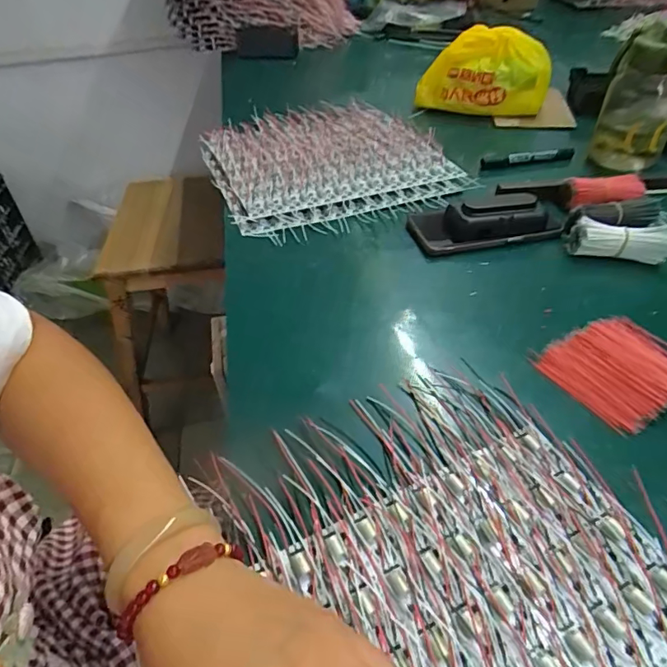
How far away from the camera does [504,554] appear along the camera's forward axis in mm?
289

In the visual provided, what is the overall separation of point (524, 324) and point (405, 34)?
908 mm

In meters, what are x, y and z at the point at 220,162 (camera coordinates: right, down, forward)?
(-0.157, -0.237, 0.668)

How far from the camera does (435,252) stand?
0.518 meters

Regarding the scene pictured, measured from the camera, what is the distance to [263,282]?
529 millimetres

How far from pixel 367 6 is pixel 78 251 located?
1099mm

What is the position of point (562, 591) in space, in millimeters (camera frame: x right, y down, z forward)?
(130, 147, 275)

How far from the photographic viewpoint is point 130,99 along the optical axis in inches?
52.09

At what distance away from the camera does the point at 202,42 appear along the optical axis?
3.614 ft

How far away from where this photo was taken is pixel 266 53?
1070mm

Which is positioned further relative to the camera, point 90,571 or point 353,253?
point 353,253

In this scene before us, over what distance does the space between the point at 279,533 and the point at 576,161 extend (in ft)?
2.087

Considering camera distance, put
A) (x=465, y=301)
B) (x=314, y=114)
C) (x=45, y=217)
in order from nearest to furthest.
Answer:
(x=465, y=301), (x=314, y=114), (x=45, y=217)

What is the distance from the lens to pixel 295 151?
2.120 feet

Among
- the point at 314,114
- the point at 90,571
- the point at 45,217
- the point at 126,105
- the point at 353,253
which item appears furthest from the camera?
the point at 45,217

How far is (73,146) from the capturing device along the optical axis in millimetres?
1424

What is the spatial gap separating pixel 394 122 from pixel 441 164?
0.141 meters

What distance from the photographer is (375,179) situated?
0.614 meters

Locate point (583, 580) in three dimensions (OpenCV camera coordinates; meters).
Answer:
(0.145, 0.143, 0.280)

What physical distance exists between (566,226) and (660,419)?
0.260m

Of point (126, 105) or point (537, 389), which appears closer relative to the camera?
point (537, 389)

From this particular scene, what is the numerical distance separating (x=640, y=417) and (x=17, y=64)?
159.1cm

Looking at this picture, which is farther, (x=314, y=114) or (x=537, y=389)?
(x=314, y=114)
